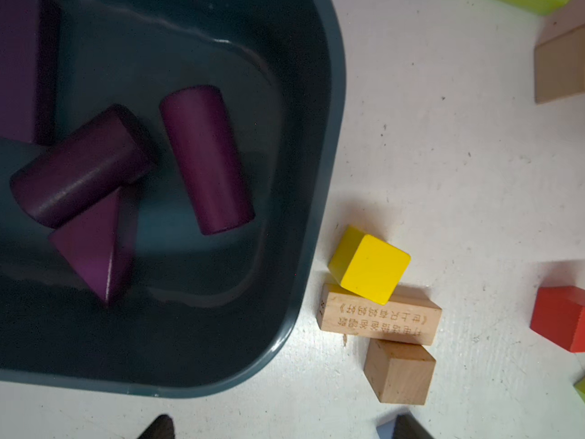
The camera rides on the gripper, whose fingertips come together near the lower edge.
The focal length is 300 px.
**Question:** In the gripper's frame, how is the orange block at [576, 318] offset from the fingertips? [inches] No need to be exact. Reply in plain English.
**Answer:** Using the gripper's own axes, the move from the fingertips to the orange block at [576, 318] is 7 inches to the right, 1 inch down and 3 inches forward.

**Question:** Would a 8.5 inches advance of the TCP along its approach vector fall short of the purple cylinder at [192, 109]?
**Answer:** no

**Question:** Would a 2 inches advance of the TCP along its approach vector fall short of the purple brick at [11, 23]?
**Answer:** yes

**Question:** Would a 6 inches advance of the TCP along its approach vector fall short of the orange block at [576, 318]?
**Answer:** no

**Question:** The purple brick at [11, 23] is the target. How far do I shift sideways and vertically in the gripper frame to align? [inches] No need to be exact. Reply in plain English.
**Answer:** The in-plane displacement from the gripper axis to the purple brick at [11, 23] amounts to 5 inches to the left and 5 inches up.

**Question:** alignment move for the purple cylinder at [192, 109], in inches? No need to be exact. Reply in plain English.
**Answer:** You'd go 2 inches to the left and 3 inches up.

